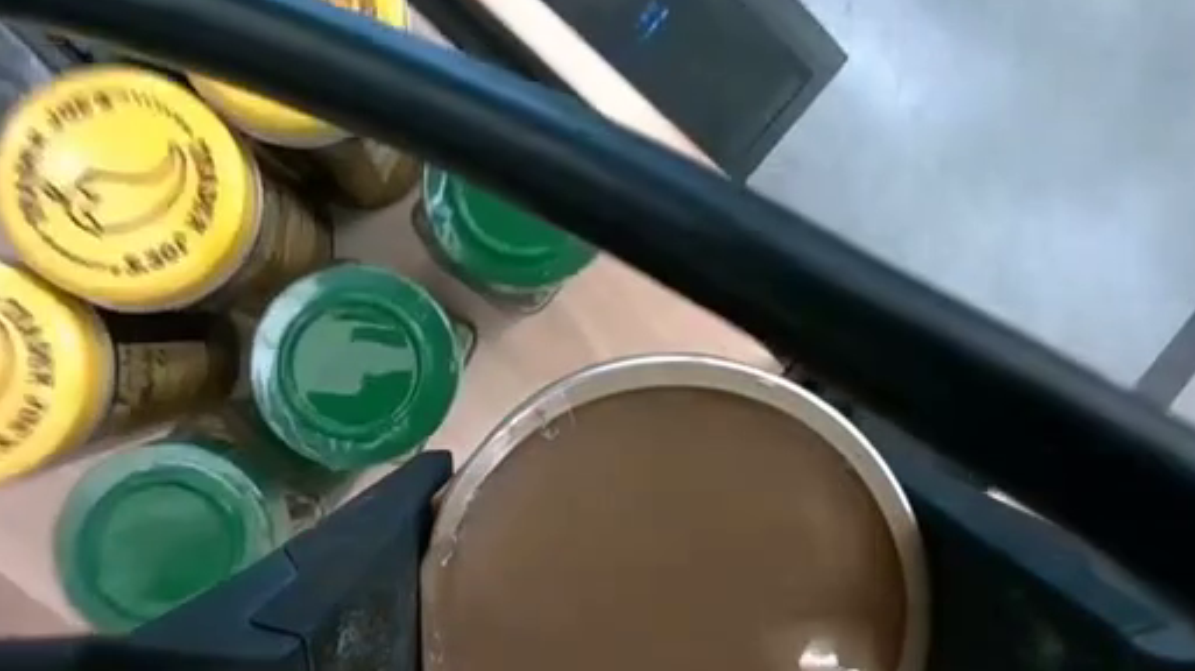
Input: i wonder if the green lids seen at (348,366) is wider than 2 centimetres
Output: yes
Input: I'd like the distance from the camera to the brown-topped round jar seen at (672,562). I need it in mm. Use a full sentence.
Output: The estimated depth of the brown-topped round jar seen at (672,562) from the camera is 88 millimetres.
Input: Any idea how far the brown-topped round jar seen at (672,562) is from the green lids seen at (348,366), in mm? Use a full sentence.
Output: Between the brown-topped round jar seen at (672,562) and the green lids seen at (348,366), the distance is 100 millimetres.
